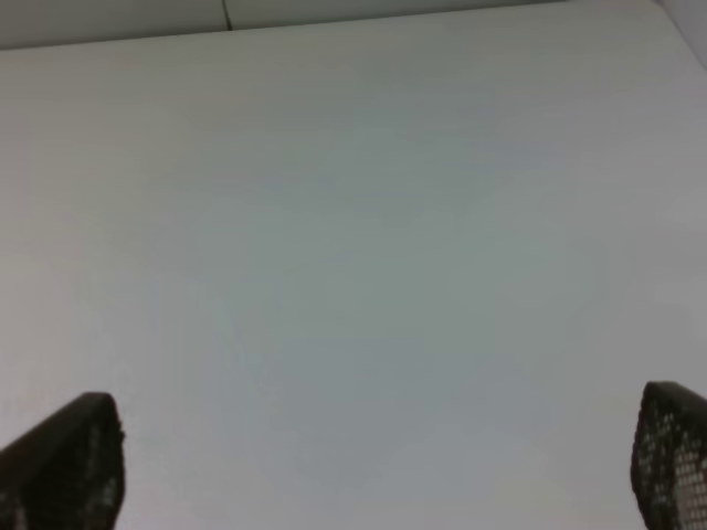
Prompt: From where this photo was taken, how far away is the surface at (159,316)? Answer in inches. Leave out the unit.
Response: 17.8

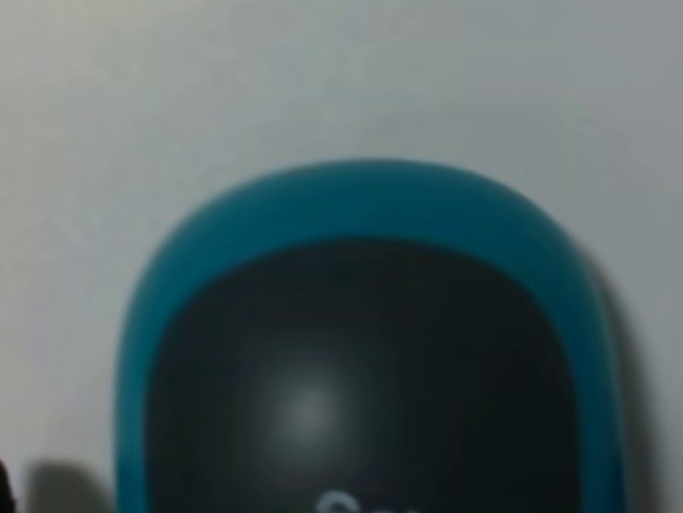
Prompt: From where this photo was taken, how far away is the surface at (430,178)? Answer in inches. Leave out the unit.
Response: 3.7

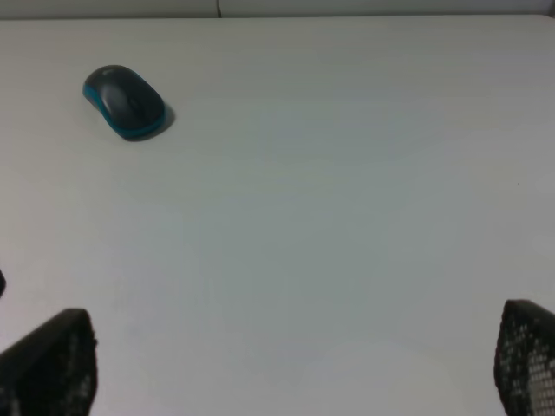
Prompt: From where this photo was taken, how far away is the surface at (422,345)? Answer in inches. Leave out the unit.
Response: 15.5

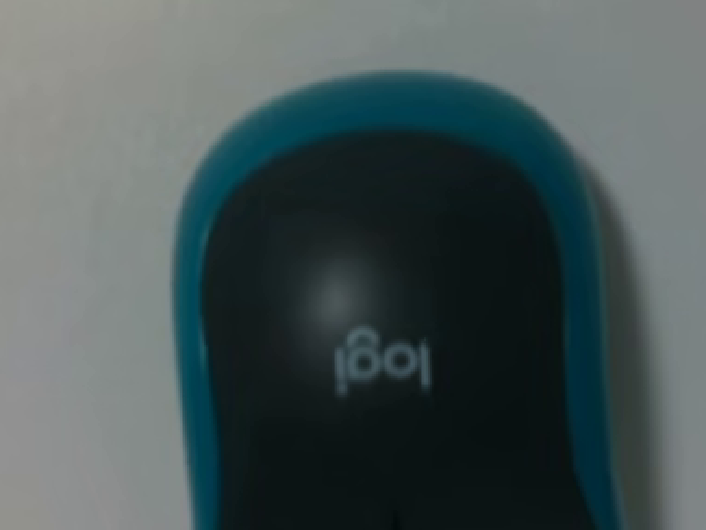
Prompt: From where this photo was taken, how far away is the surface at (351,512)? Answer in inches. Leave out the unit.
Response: 5.0

